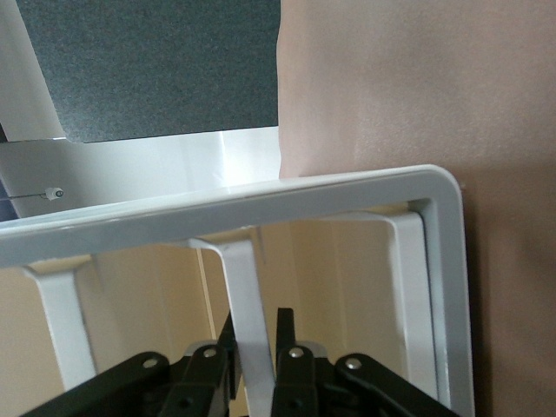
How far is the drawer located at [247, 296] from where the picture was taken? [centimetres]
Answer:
approximately 12.3 cm
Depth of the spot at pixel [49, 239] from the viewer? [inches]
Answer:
approximately 4.4 in
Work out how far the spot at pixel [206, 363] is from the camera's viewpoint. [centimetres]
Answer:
approximately 11.2 cm
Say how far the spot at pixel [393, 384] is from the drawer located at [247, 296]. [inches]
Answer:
approximately 2.2 in
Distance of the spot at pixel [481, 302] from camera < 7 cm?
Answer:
no
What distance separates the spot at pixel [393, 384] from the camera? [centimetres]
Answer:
approximately 10.1 cm
